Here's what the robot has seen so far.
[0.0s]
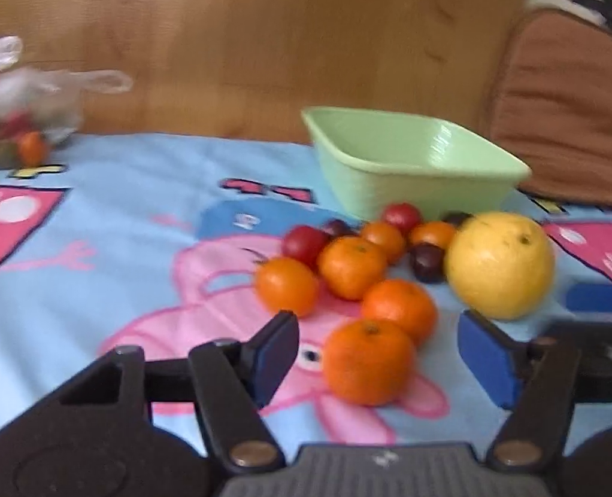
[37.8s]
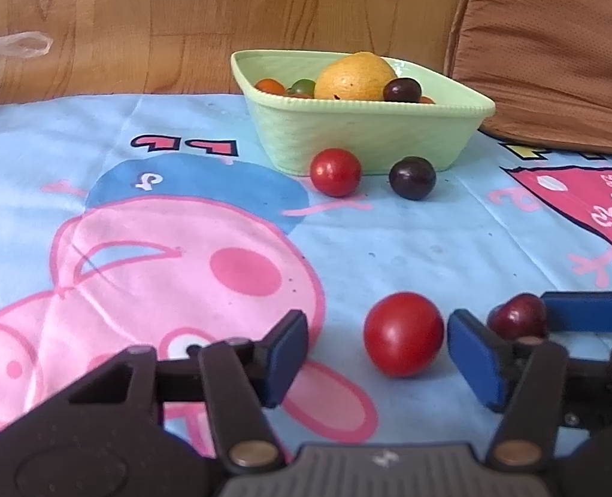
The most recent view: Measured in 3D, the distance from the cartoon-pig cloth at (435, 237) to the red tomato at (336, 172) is 6.4 cm.
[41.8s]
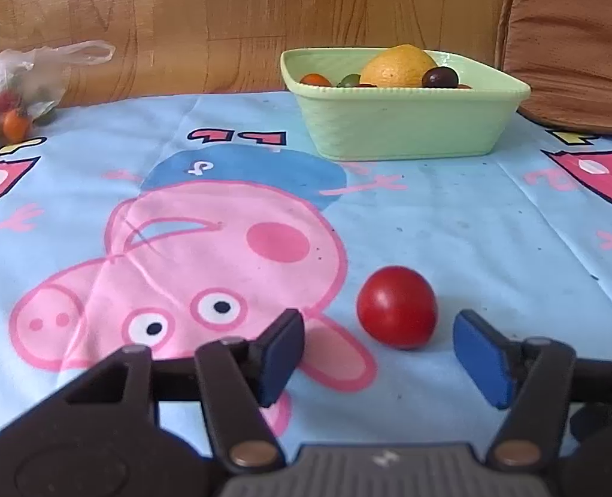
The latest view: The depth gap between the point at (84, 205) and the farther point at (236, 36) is 20.0 cm.
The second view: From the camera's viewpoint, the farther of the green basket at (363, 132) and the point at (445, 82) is the point at (445, 82).
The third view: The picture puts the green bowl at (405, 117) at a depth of 25.8 cm.
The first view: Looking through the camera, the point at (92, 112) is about 43.7 cm away.
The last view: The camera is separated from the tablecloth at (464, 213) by 23.0 cm.
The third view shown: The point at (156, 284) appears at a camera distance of 19.1 cm.
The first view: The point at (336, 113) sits 42.7 cm from the camera.
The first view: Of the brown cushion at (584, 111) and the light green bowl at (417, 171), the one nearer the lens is the light green bowl.
